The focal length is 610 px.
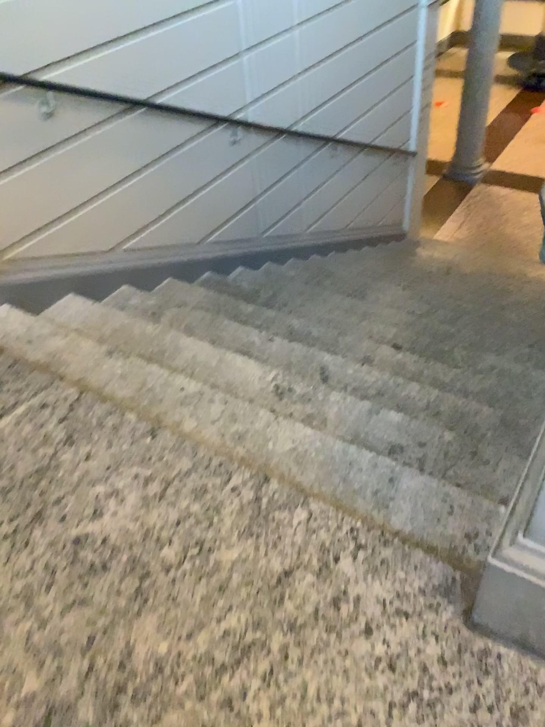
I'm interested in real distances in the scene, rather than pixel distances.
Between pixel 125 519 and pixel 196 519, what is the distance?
0.61 feet

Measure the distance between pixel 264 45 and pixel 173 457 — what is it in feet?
9.88

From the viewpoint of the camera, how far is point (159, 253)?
11.4 feet

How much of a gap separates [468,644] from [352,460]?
683mm

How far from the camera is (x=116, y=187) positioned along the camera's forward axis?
121 inches

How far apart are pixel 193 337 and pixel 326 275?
1919 millimetres

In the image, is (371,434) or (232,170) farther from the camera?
(232,170)

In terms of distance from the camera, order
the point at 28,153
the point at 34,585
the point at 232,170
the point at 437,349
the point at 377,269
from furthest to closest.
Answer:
the point at 377,269 > the point at 232,170 > the point at 437,349 > the point at 28,153 > the point at 34,585

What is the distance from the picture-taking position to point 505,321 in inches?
154

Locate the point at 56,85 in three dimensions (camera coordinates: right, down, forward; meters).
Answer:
(-0.92, -1.16, 2.59)

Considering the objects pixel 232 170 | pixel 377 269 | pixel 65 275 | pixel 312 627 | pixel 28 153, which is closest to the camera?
pixel 312 627

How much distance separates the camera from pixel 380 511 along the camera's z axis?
1684 millimetres

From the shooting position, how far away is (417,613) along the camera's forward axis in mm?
1319

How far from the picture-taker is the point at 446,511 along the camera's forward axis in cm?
168

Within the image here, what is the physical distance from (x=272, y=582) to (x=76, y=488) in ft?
2.01

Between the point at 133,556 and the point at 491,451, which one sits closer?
the point at 133,556

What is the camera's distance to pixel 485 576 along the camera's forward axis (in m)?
1.17

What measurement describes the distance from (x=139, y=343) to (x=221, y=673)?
1537 millimetres

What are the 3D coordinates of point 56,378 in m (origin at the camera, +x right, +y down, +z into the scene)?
(-0.77, 0.08, 2.16)

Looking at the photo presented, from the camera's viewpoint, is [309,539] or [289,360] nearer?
[309,539]

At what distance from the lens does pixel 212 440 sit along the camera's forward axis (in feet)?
5.82

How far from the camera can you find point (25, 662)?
4.30 ft

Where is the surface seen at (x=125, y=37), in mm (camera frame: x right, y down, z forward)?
(-681, -1484, 2818)
